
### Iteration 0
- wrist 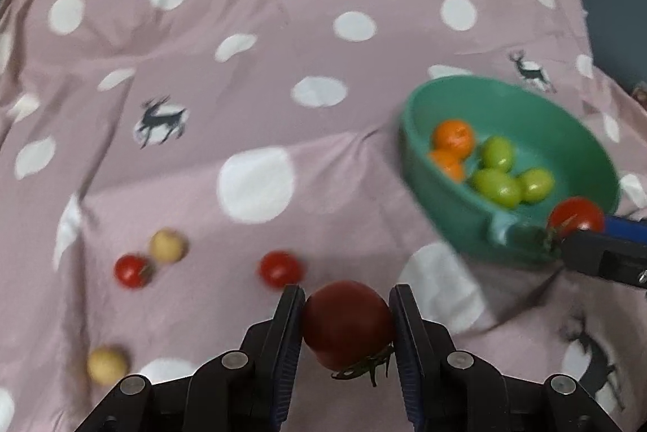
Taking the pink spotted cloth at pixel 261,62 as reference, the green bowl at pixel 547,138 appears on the right side in the photo.
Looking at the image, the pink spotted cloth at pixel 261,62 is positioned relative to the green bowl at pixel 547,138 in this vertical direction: up.
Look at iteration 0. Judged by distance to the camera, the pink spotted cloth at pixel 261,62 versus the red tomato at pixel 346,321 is farther.
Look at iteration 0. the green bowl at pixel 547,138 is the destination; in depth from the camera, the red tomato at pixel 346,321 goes farther

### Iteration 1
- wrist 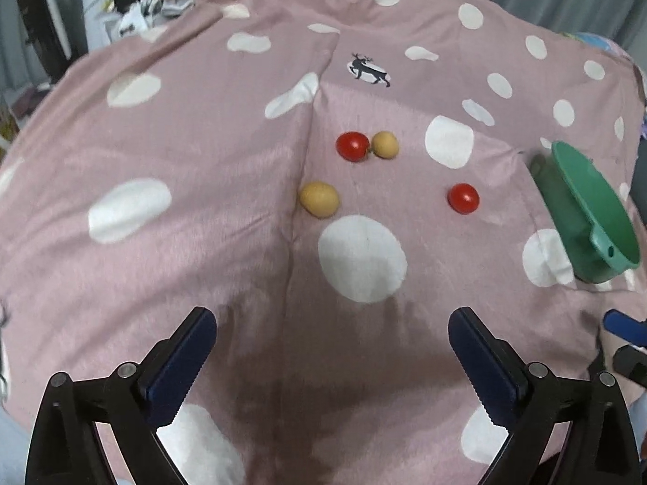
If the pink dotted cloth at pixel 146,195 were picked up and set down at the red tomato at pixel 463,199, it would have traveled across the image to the right.
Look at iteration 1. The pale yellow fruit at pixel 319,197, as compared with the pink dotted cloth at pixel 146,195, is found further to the right in the image.
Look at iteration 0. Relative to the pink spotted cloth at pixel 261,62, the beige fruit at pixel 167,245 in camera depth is closer.
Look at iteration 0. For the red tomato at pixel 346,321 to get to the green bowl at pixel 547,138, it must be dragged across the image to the right.
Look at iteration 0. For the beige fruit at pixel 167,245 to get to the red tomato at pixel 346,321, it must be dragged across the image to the right.
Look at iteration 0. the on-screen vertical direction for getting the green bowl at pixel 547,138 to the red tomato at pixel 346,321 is down
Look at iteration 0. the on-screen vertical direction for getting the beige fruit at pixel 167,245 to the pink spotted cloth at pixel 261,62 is up
